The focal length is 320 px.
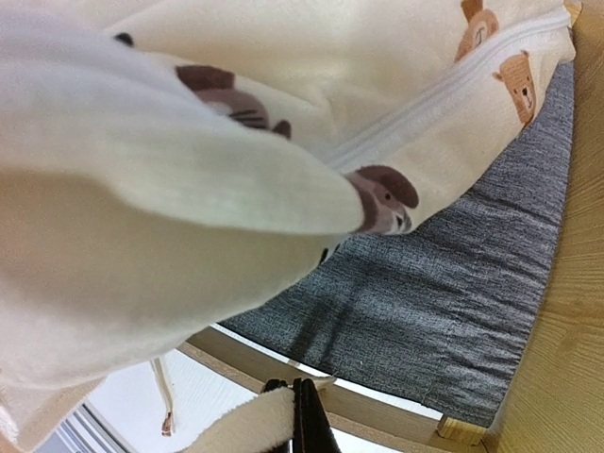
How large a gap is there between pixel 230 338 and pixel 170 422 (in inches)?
6.75

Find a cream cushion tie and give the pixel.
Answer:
[247, 423]

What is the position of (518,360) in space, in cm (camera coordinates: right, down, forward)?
(14.2, 8.4, 16.0)

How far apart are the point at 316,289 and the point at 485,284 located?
0.113 metres

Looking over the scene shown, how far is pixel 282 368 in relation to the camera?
8.11 inches

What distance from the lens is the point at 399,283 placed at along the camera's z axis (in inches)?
7.87

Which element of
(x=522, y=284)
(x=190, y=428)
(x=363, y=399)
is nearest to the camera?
(x=522, y=284)

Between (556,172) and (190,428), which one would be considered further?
(190,428)

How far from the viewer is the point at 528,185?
0.176 m

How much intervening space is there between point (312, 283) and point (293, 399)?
0.467 feet

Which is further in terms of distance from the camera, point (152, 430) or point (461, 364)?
point (152, 430)

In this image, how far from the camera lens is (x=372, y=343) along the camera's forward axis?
0.644 ft

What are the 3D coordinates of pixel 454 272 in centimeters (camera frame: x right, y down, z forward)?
(10.2, 2.9, 19.0)

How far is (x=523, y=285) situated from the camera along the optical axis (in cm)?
16.8

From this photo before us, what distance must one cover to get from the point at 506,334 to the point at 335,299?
0.383 feet

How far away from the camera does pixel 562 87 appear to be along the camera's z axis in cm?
17.2

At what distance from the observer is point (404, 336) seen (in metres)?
0.194

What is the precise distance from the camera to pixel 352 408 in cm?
18.2
